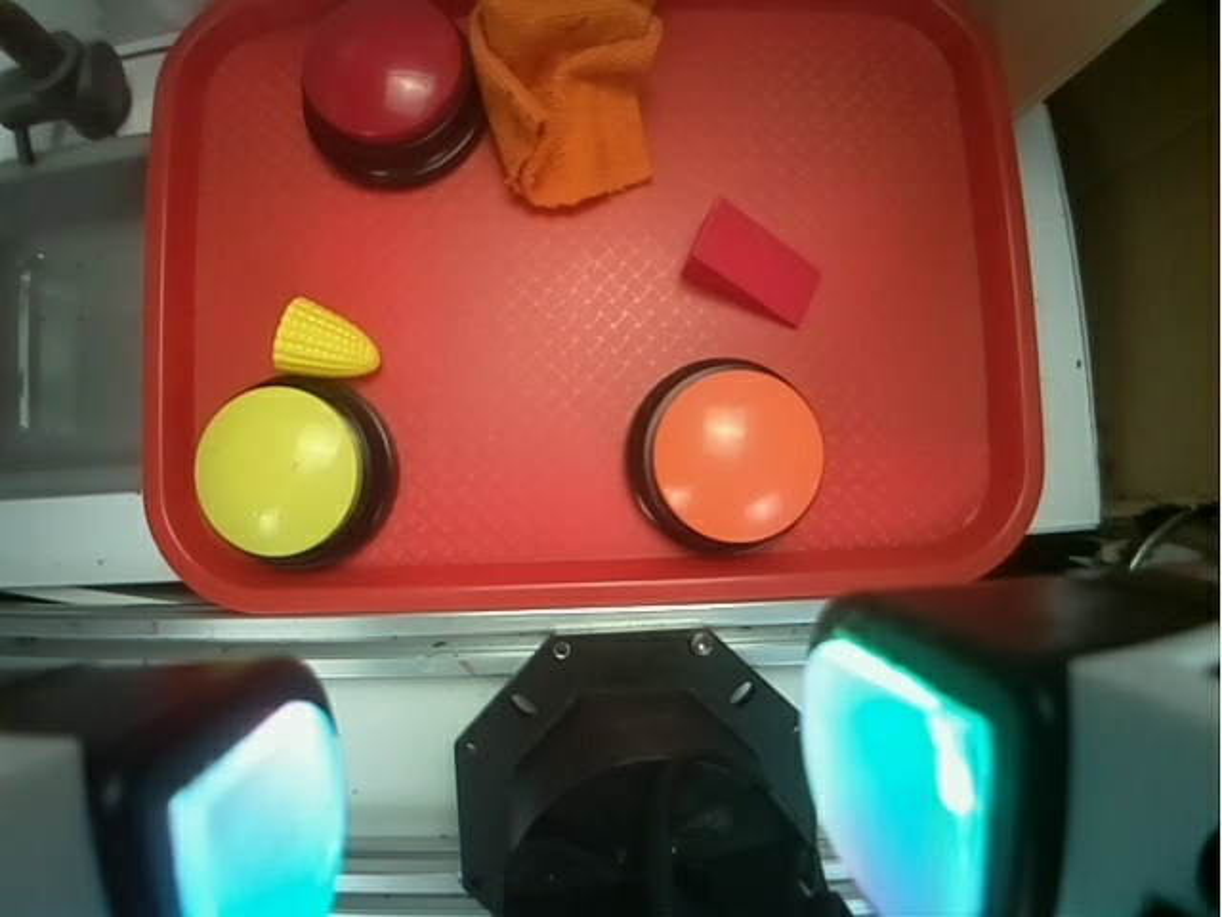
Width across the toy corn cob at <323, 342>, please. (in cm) about 2.9 centimeters
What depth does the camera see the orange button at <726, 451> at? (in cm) about 27.6 centimeters
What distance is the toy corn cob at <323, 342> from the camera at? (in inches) about 10.9 inches
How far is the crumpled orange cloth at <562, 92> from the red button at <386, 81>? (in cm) about 8.0 centimeters
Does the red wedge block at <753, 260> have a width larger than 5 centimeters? no
